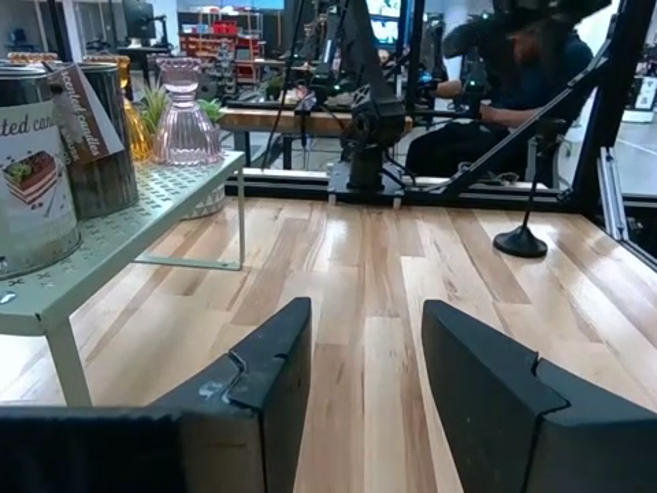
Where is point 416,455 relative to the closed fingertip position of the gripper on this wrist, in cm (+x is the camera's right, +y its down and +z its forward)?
(4.7, 11.6, 17.8)

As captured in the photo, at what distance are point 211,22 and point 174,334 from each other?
359.4 cm

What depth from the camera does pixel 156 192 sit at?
33.9 centimetres

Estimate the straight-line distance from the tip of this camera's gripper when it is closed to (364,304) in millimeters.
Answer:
353

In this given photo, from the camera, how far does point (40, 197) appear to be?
0.212 m

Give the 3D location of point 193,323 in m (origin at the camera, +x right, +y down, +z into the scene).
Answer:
(-0.128, 0.073, 0.419)

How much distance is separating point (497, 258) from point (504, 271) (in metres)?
0.041

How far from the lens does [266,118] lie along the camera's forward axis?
1.648 metres

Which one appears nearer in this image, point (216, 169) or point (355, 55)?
point (216, 169)

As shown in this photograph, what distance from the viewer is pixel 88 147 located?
0.247 metres

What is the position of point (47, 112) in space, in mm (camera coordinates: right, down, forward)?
(-135, -64, 212)

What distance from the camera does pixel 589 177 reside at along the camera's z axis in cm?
70.9

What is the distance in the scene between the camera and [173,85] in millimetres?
405

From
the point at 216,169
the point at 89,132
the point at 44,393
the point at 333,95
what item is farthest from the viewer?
the point at 333,95

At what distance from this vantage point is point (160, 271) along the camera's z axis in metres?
0.509

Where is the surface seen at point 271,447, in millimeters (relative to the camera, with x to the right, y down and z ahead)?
(-8, 30, 65)

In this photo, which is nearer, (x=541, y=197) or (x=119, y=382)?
(x=119, y=382)

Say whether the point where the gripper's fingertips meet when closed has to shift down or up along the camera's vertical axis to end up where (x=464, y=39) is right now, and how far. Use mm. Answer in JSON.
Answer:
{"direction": "up", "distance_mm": 269}

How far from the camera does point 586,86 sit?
650 mm

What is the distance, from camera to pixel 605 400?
0.061 meters

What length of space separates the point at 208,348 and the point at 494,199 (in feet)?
1.802

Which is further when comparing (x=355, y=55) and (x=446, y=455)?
(x=355, y=55)

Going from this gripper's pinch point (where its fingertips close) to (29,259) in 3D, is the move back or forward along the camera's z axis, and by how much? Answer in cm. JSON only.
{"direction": "forward", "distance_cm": 10.4}

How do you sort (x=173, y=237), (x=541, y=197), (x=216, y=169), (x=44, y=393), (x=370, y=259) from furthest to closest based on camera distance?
(x=541, y=197), (x=173, y=237), (x=370, y=259), (x=216, y=169), (x=44, y=393)

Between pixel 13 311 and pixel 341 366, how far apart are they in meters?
0.243

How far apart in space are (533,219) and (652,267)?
0.186 m

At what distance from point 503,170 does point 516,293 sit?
0.345m
